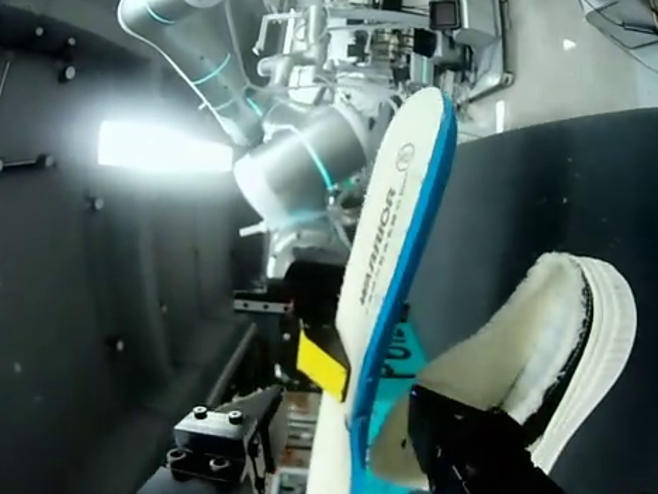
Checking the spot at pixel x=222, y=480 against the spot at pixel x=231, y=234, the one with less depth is the spot at pixel x=222, y=480.
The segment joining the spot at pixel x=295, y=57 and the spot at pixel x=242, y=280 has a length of 461 centimeters.
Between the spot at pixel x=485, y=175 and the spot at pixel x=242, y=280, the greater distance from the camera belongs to the spot at pixel x=242, y=280.
